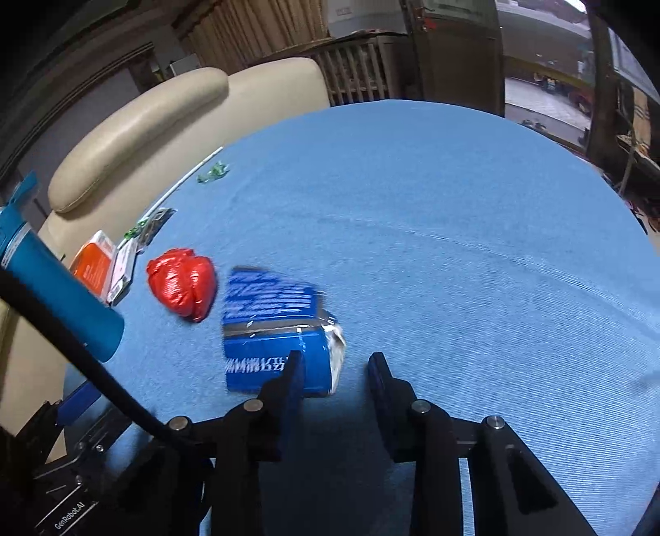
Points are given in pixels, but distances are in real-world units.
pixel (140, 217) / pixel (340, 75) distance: 188.6 centimetres
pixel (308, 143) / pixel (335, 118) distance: 12.4 centimetres
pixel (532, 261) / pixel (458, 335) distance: 8.8 centimetres
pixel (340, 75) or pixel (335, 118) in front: pixel (335, 118)
